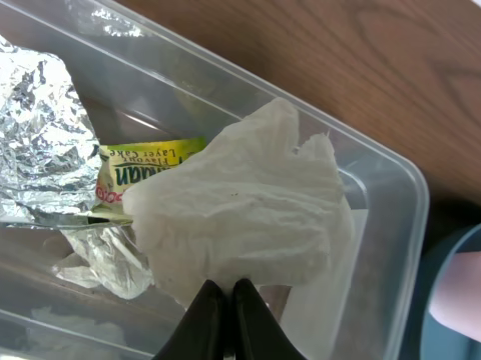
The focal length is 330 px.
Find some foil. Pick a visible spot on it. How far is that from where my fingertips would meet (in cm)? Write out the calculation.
Where the fingertips would meet: at (221, 295), depth ≈ 9.5 cm
Foil: at (20, 141), depth ≈ 15.7 cm
Forward = object depth - fingertip depth = 15.7 - 9.5 = 6.2 cm
Right of the fingertips ≈ -9.8 cm
Down from the fingertips ≈ -5.3 cm
Straight-line distance = sqrt(forward^2 + right^2 + down^2) = sqrt(6.2^2 + (-9.8)^2 + (-5.3)^2) = 12.8 cm
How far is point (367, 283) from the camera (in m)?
0.17
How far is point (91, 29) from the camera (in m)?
0.14
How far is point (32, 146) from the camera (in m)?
0.16
